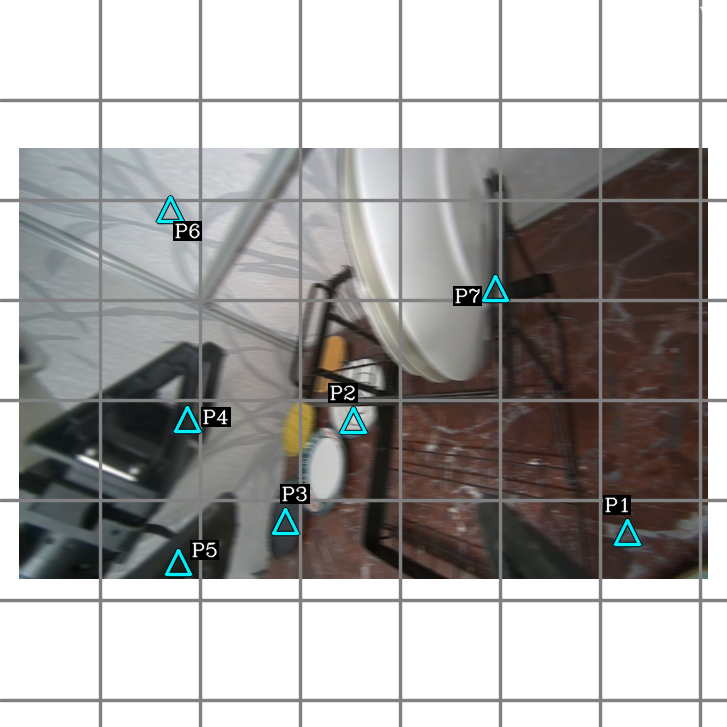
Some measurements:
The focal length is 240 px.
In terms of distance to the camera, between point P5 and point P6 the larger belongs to point P6.
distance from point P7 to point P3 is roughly 76.5 cm
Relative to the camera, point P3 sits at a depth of 69.5 cm.
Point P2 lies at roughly 62.6 cm from the camera.
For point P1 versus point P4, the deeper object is point P1.
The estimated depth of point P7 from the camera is 16.6 cm.
